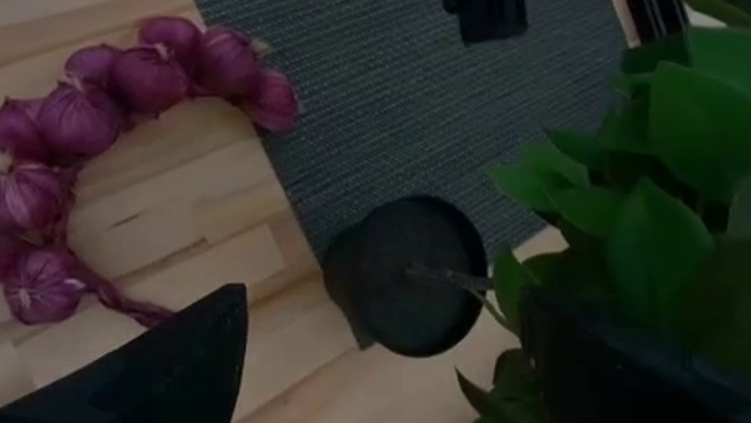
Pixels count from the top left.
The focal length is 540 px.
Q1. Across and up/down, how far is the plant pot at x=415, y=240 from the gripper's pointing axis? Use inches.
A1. Right by 2 in and down by 4 in.

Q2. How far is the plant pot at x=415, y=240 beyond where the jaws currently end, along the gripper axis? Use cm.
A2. Approximately 28 cm.

